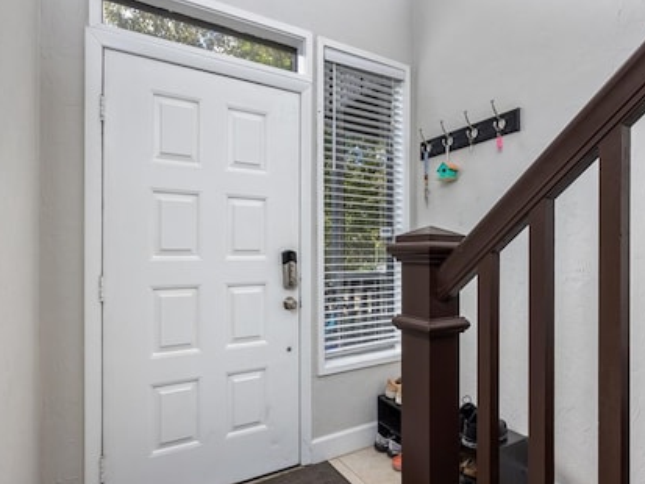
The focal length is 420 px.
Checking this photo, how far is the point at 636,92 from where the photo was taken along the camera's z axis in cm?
55

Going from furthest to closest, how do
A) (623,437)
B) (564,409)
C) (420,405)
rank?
(564,409) → (420,405) → (623,437)

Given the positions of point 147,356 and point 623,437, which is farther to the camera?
point 147,356

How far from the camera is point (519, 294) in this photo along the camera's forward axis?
2.04 m

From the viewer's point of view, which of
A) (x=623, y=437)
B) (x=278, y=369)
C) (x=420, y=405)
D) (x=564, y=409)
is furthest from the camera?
(x=278, y=369)

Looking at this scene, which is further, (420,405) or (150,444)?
(150,444)

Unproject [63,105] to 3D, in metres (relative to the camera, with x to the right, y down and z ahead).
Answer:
(-1.06, -0.56, 1.76)

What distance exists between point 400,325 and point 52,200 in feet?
5.10

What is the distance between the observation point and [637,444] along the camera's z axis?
1.60 metres

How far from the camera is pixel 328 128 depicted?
2.44m

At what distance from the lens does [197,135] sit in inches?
78.9

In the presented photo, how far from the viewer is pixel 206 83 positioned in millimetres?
2018

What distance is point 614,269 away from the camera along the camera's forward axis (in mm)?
589

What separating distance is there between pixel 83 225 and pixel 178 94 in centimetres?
72

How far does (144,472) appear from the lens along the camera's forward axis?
192 centimetres

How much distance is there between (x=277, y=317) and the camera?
7.33ft

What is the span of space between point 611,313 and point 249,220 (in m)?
1.75

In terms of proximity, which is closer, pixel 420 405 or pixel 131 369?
pixel 420 405

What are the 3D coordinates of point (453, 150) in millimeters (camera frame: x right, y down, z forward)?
(766, -532, 2392)

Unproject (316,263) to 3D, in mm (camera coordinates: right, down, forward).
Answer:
(-28, 115, 2362)

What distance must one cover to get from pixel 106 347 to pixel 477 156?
202 centimetres

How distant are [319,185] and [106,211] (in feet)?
3.46

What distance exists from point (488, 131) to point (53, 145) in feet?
6.61
